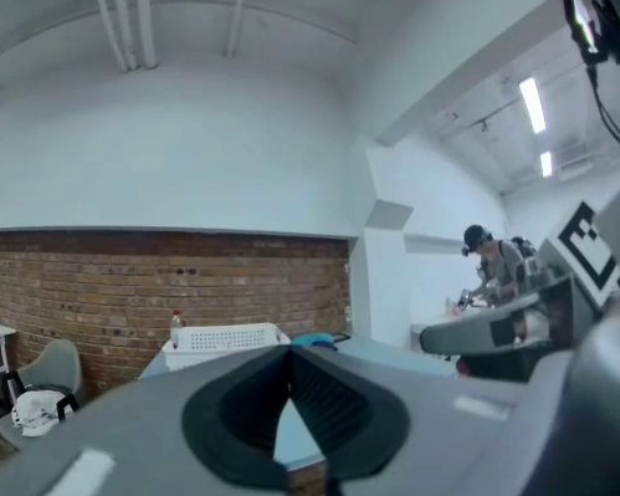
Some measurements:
**Question:** Is the surface at (387, 240) at less than 200 centimetres from the camera? Yes or no?
**Answer:** yes

**Question:** Is the surface at (382, 152) at less than 60 centimetres from the camera? Yes or no?
**Answer:** no

**Question:** Is the surface at (162, 303) at less than 200 centimetres from the camera? Yes or no?
**Answer:** yes

**Question:** Is the surface at (153, 260) at less than 40 centimetres from the camera? Yes or no?
**Answer:** no

